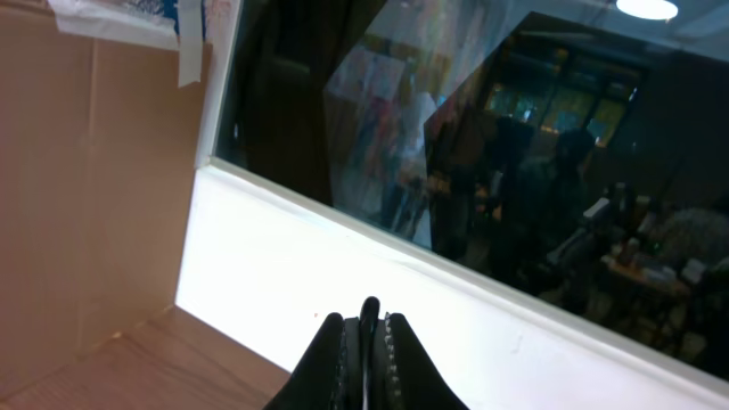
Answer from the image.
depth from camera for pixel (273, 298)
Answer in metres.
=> 0.791 m
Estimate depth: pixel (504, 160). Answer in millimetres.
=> 623 mm
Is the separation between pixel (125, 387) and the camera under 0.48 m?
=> Nope
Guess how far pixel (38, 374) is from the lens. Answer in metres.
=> 0.629 m
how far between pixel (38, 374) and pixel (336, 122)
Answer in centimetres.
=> 68.0 cm
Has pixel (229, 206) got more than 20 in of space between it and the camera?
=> Yep
